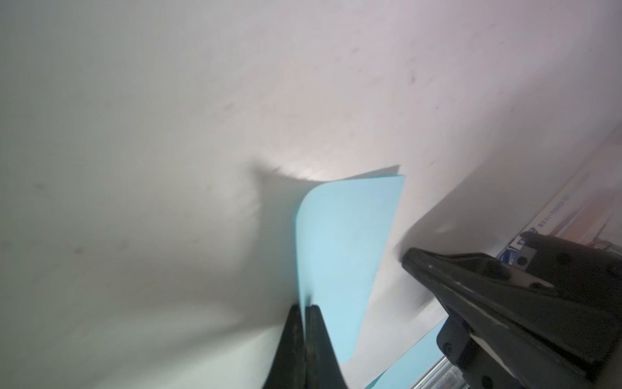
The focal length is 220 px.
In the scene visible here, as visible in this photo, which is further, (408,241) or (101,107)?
(408,241)

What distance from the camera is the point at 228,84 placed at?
47 mm

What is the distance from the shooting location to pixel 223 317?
0.080m

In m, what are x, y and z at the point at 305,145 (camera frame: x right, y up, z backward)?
(-0.001, 0.012, -0.062)

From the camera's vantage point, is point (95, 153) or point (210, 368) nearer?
point (95, 153)

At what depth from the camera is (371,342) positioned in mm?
156

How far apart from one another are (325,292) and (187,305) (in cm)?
5.7

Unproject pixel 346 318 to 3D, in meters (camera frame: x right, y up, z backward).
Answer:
(0.022, -0.066, -0.122)

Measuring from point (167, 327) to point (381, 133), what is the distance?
92 mm

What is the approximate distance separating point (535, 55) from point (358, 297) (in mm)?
135

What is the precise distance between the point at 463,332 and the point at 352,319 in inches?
3.52

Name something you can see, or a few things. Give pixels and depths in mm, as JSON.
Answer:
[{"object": "paper", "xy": [347, 248], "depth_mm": 94}]

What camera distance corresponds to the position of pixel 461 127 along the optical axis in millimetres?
93

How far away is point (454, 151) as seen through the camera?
10.0 centimetres

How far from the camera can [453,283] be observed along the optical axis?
0.110 meters

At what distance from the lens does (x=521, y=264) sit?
154mm

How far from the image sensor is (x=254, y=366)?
0.336 ft

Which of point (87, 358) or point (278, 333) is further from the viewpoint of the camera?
point (278, 333)
